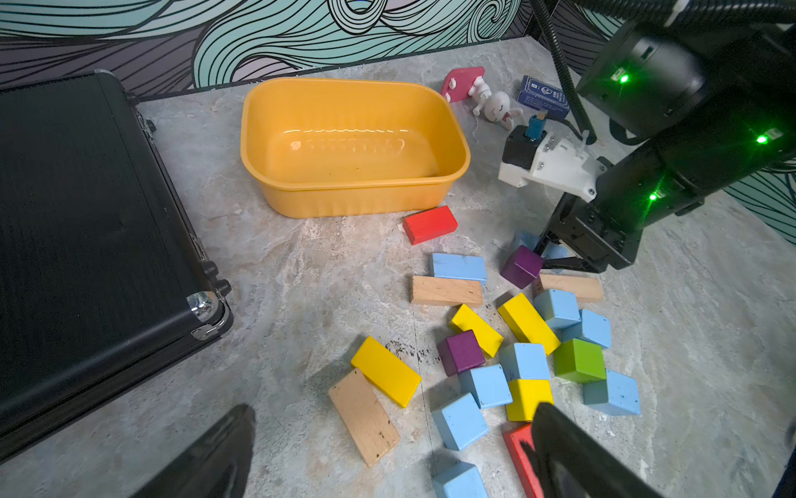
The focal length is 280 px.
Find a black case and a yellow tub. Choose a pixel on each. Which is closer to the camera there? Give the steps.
Black case: pixel (103, 260), depth ≈ 20.3 cm
Yellow tub: pixel (349, 147), depth ≈ 38.3 cm
Depths: 20.3 < 38.3
Closer to the camera: black case
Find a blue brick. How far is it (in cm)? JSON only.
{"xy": [460, 421], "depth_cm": 22.2}
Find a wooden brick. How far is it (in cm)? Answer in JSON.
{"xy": [369, 424], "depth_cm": 21.1}
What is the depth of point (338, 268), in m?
0.301
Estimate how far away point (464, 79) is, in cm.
45.3
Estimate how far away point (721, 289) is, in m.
0.374
